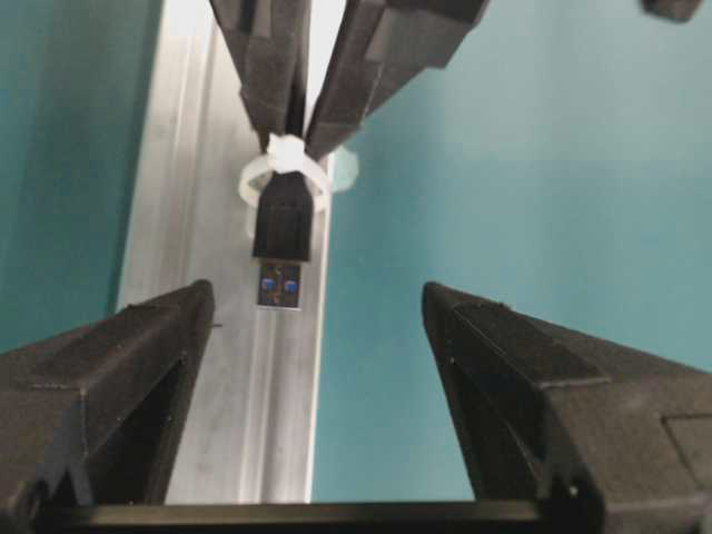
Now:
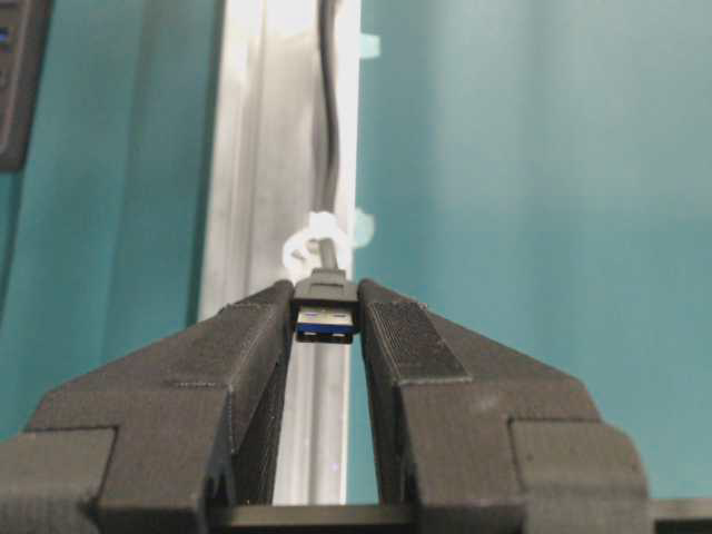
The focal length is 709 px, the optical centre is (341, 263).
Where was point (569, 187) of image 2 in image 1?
[601, 131]
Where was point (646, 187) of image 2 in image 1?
[693, 137]
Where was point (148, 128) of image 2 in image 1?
[75, 27]
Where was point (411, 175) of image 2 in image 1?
[407, 104]
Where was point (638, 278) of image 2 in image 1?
[682, 246]
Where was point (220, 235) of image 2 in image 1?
[159, 160]
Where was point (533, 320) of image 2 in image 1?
[554, 292]
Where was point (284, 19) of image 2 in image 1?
out of view
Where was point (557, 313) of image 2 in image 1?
[585, 284]
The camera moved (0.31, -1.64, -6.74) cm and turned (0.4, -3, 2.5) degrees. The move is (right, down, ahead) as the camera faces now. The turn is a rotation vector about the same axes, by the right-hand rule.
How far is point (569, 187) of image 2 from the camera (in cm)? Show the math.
Same point in image 1: (601, 131)
Lens distortion: small
With the camera's turn undone = (601, 131) rotated by (-0.4, 3, -2.5) degrees = (638, 121)
Shift in x = 638 − 569 = 69 px
Pixels from centre = 638 − 341 = 297 px
Depth = (focal length × move right − pixels from centre × move ahead) ÷ shift = (709 × 0.31 − 297 × (-6.74)) ÷ 69 = (219.79 − (-2001.78)) ÷ 69 = 2221.57 ÷ 69 = 32.2 cm
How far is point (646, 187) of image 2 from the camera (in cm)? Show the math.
Same point in image 1: (693, 137)
Lens distortion: small
With the camera's turn undone = (693, 137) rotated by (-0.4, 3, -2.5) degrees = (734, 122)
Shift in x = 734 − 646 = 88 px
Pixels from centre = 734 − 341 = 393 px
Depth = (focal length × move right − pixels from centre × move ahead) ÷ shift = (709 × 0.31 − 393 × (-6.74)) ÷ 88 = (219.79 − (-2648.82)) ÷ 88 = 2868.61 ÷ 88 = 32.6 cm
